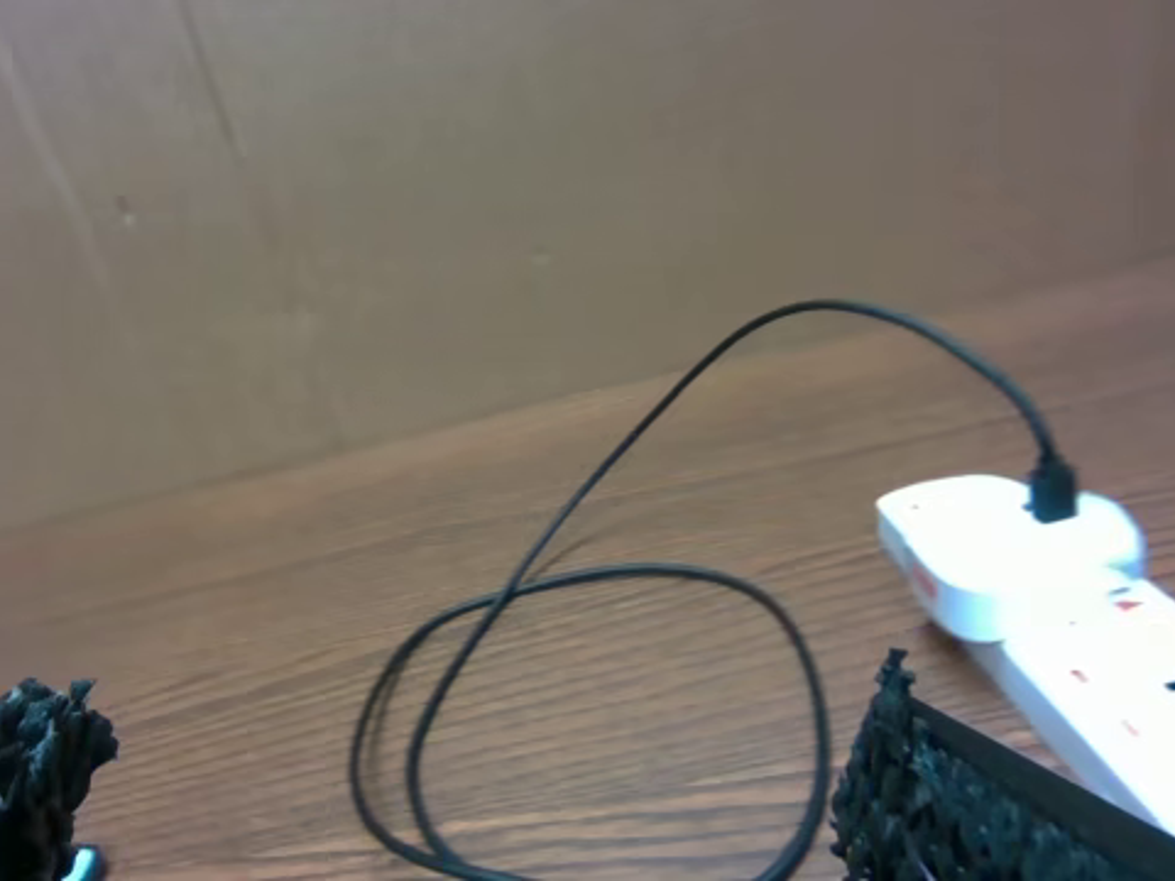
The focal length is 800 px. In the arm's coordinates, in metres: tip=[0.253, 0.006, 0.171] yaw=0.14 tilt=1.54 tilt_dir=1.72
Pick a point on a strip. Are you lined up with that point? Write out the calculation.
Strip: pixel (1139, 693)
Spot straight below the gripper: below the image
Error right in the image: about 0.172 m
Error up in the image: about 0.118 m
Image right, in the arm's axes = (cos(yaw), sin(yaw)) = (cos(0.14), sin(0.14)) = (0.990, 0.140)
Image up, in the arm's axes = (-sin(yaw), cos(yaw)) = (-0.140, 0.990)
Move = error right * image right + error up * image up = 0.172 * (0.990, 0.140) + 0.118 * (-0.140, 0.990) = (0.154, 0.141) m
New position = tip + move = (0.253, 0.006) + (0.154, 0.141) = (0.407, 0.147) m
Length of the move = sqrt(0.154^2 + 0.141^2) = 0.209 m
Lined up (within 0.02 m)? 0.209 >= 0.02, so no
